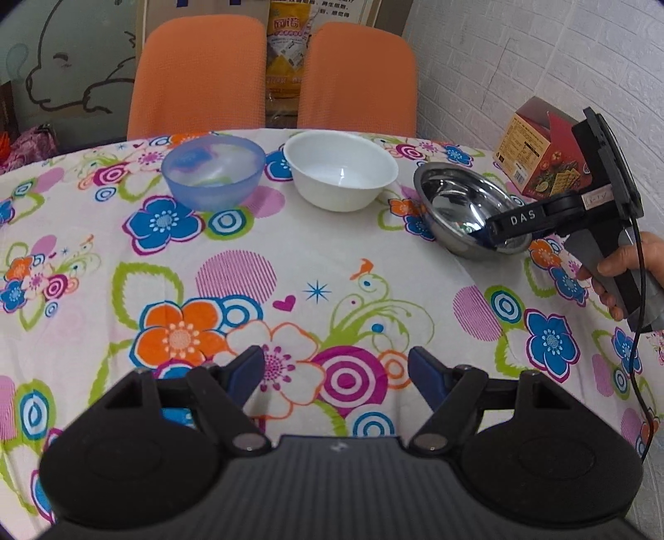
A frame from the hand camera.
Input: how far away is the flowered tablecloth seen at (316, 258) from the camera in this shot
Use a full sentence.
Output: The depth at the flowered tablecloth seen at (316, 258) is 25.9 centimeters.
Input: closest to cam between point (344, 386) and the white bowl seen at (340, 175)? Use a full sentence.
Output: Of point (344, 386) and the white bowl seen at (340, 175), the lower depth value goes to point (344, 386).
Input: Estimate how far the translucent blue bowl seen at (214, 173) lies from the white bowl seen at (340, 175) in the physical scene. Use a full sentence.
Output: The distance of the white bowl seen at (340, 175) from the translucent blue bowl seen at (214, 173) is about 14.1 centimeters.
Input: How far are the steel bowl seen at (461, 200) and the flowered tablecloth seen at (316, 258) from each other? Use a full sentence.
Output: The steel bowl seen at (461, 200) and the flowered tablecloth seen at (316, 258) sit about 19.6 centimeters from each other.
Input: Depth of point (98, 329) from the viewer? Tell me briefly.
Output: The depth of point (98, 329) is 17.0 centimeters.
